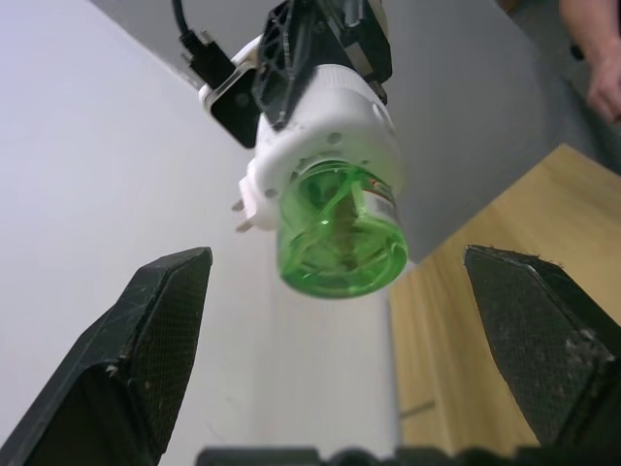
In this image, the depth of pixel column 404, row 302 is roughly 21.2 in.
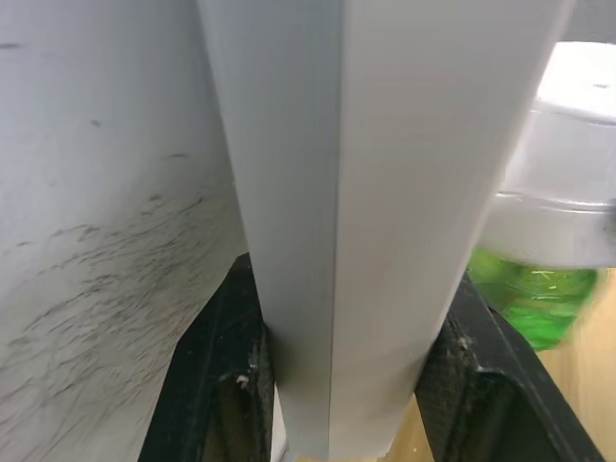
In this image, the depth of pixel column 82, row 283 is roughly 2.9 in.
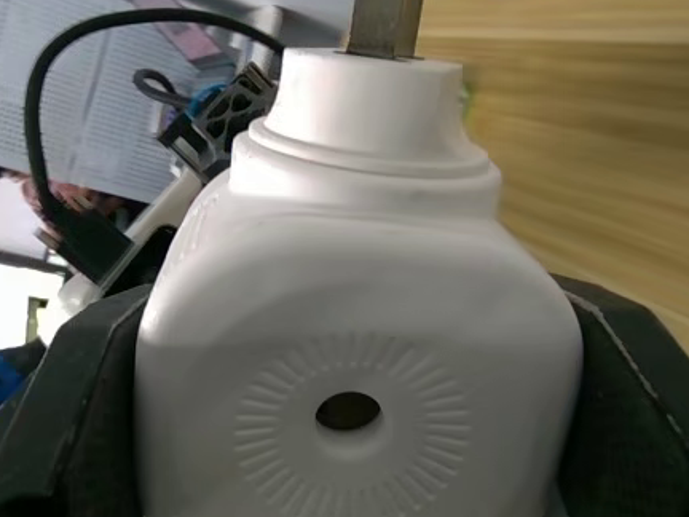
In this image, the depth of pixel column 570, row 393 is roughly 3.2 in.
